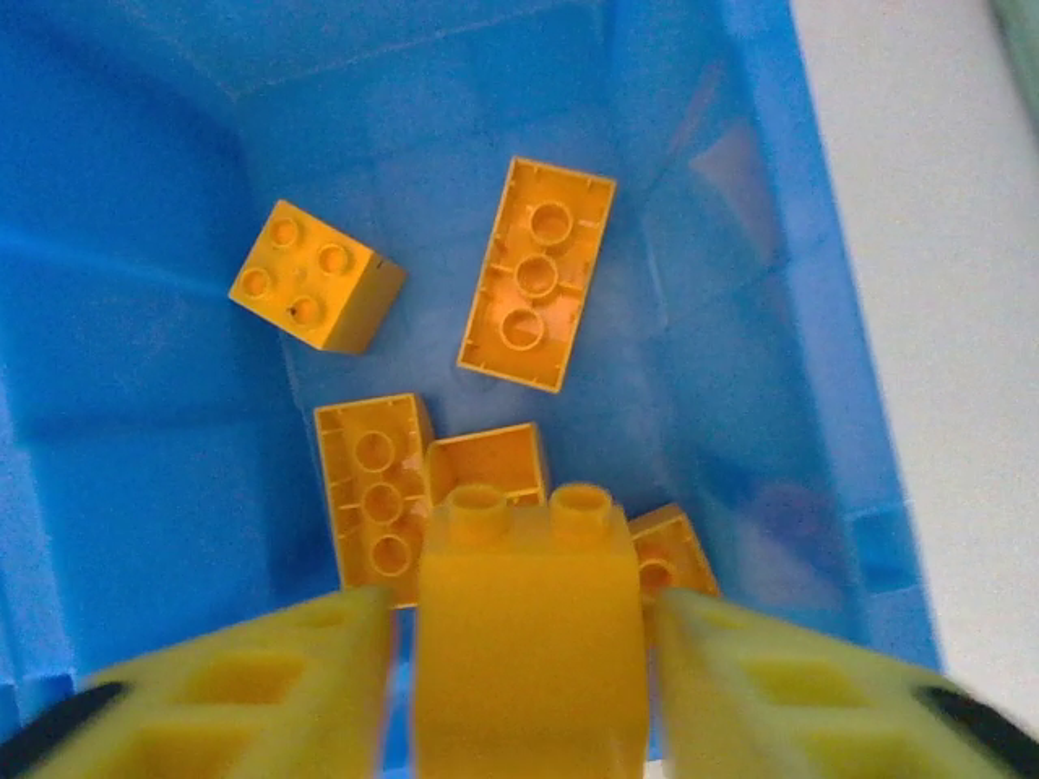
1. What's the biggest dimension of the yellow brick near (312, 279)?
Approximately 0.044 m
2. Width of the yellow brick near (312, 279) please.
Approximately 0.031 m
